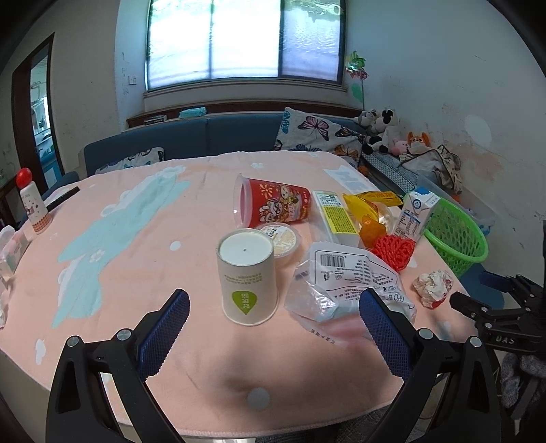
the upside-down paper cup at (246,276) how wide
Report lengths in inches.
That'd be about 2.1 in.
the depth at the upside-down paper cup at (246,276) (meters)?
Somewhere near 0.175 m.
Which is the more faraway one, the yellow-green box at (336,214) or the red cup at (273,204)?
The red cup is the farther one.
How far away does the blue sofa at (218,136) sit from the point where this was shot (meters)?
Somewhere near 1.235 m.
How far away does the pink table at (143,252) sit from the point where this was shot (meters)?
Somewhere near 0.288 m.
